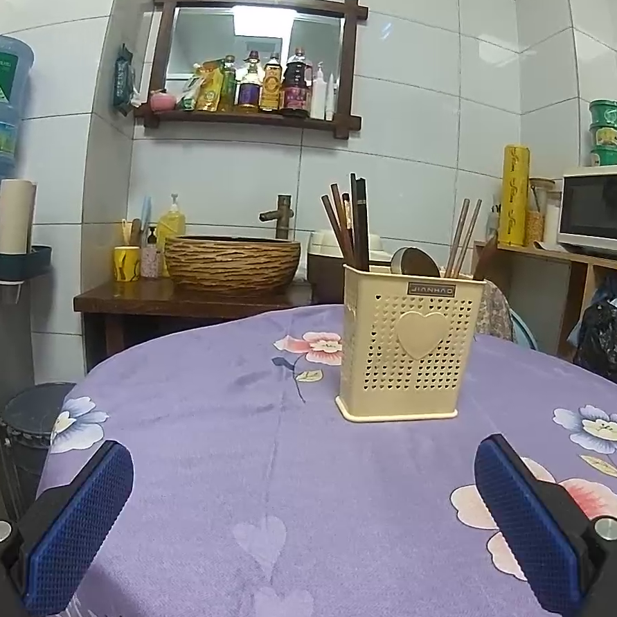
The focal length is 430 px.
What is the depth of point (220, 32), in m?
1.275
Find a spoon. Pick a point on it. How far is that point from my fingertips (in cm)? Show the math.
Where the fingertips would meet: pixel (303, 430), depth ≈ 13.1 cm
Spoon: pixel (414, 262), depth ≈ 41.5 cm
Forward = object depth - fingertip depth = 41.5 - 13.1 = 28.4 cm
Right of the fingertips ≈ 11.1 cm
Down from the fingertips ≈ -9.2 cm
Total distance = sqrt(forward^2 + right^2 + down^2) = sqrt(28.4^2 + 11.1^2 + (-9.2)^2) = 31.8 cm
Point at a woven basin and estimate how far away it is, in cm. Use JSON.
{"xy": [234, 261], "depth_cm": 102.9}
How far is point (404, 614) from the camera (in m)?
0.190
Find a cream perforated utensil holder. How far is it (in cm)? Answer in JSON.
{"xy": [407, 341], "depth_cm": 41.7}
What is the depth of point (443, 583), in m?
0.213
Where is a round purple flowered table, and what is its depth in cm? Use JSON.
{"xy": [234, 479], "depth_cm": 31.3}
